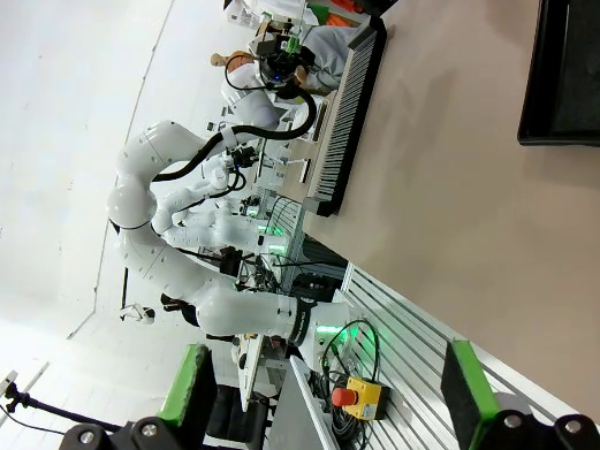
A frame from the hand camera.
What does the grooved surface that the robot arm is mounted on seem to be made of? Metal, probably aluminium
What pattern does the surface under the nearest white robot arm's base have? Parallel straight grooves
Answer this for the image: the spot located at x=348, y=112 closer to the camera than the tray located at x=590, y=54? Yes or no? No.
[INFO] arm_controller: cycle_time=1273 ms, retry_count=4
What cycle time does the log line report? The log line reports a cycle time of 1273 ms.
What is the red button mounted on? The red button is on a yellow and black box next to the base of the white robot arm.
